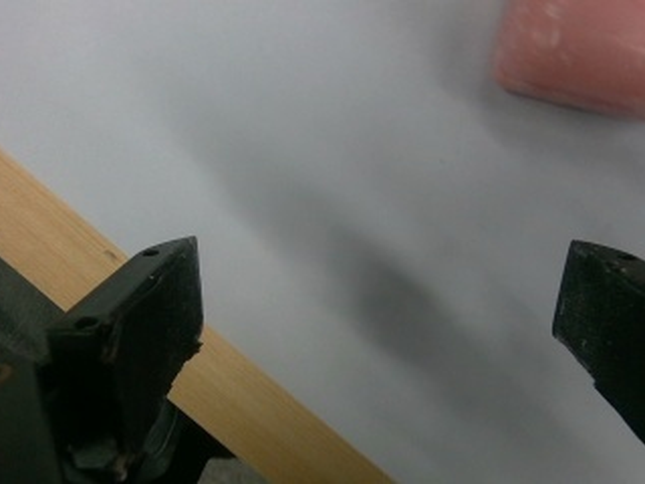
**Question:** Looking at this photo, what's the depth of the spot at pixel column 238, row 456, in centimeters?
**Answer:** Approx. 16.8 centimeters

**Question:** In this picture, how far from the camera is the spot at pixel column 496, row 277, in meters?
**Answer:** Approx. 0.140 meters

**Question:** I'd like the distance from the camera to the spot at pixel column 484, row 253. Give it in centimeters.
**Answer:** Approx. 13.9 centimeters

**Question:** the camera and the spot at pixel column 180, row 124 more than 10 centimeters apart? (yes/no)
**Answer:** Yes

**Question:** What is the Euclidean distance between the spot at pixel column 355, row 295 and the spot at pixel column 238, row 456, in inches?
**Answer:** Approx. 3.2 inches

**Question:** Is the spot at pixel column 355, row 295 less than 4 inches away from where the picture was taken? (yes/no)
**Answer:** No

